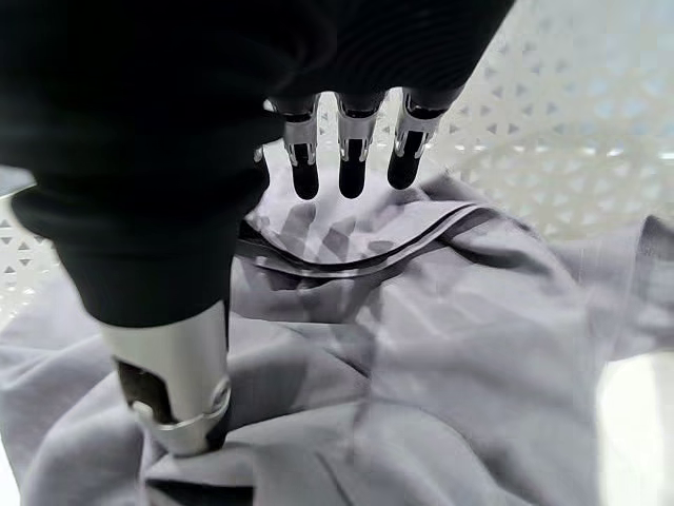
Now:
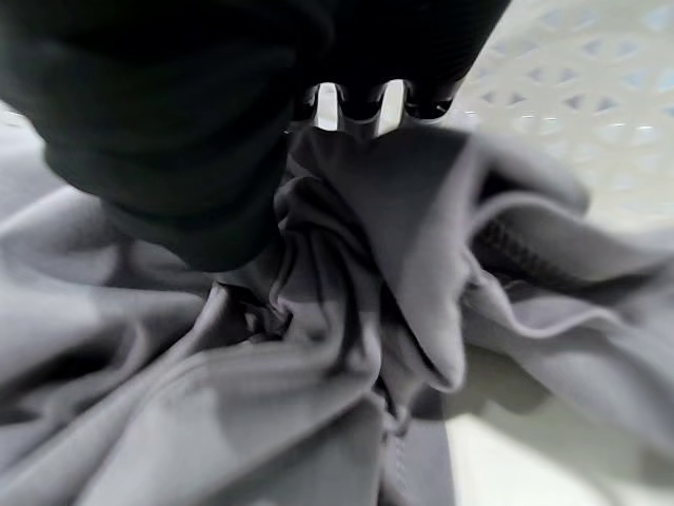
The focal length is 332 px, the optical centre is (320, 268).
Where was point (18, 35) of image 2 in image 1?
on the gripper
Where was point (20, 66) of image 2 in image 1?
on the gripper
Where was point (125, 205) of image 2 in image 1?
on the gripper
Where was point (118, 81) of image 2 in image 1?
on the gripper
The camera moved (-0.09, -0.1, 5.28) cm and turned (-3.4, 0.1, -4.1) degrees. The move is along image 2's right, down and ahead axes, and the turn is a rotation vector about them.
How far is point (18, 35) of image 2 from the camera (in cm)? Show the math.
In image 1: it moves with the camera, so can't triangulate
Depth ≈ 4.0 cm
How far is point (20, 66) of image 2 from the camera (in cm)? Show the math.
In image 1: it moves with the camera, so can't triangulate
Depth ≈ 4.3 cm
